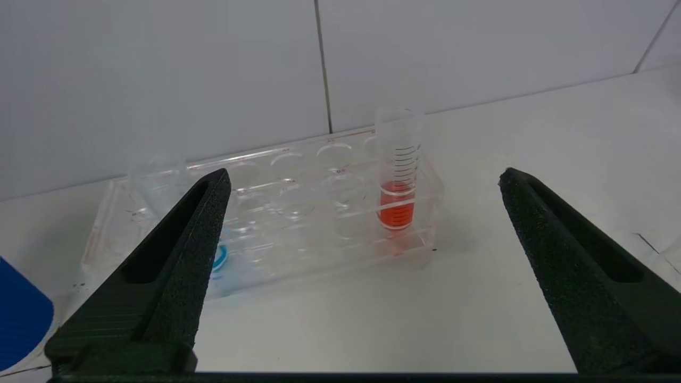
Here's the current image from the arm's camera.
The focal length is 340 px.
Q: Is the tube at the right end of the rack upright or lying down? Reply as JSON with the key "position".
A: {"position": "upright"}
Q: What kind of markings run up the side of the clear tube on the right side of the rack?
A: Short dark horizontal lines
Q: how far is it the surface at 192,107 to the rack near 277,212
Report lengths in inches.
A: 5.6 inches
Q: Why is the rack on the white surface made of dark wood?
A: It isn't; it's clear, see-through material.
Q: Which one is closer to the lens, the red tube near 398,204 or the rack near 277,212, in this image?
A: the red tube
